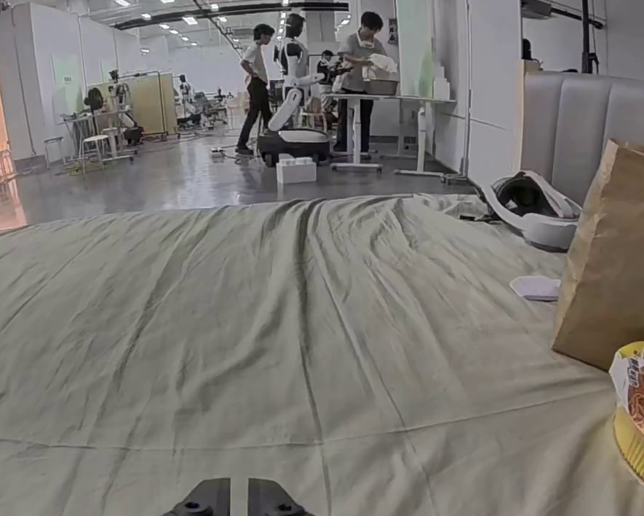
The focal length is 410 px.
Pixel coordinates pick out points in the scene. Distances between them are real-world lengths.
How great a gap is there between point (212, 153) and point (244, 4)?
3314 mm

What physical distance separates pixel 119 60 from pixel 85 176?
115.61 inches

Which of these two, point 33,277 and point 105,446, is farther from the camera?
point 33,277

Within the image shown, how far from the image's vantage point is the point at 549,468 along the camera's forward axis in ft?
0.959

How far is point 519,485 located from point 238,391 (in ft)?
0.875

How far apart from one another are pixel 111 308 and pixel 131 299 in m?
0.034

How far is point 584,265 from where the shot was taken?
394mm

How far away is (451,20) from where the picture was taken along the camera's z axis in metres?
3.343

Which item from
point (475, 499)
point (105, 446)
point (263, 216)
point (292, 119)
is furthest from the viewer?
point (292, 119)

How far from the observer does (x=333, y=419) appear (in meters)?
0.348

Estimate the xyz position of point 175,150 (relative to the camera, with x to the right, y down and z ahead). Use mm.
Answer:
(-2065, -1613, 5676)

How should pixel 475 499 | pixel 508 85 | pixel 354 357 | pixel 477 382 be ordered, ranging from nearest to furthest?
1. pixel 475 499
2. pixel 477 382
3. pixel 354 357
4. pixel 508 85

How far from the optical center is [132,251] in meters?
0.727

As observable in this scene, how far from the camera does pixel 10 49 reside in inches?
197.59

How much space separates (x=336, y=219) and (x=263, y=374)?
1.724 feet

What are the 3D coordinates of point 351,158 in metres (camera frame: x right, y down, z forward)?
(0.319, -1.028, 4.264)

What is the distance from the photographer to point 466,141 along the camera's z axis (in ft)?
11.282

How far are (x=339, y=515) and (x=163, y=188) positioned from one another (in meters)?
3.940

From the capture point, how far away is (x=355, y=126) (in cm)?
404.3

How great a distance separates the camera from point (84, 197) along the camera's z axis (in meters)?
3.682

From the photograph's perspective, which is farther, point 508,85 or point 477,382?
point 508,85

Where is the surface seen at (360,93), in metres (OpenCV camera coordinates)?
(0.419, -1.605, 3.916)

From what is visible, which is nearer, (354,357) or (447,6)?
(354,357)
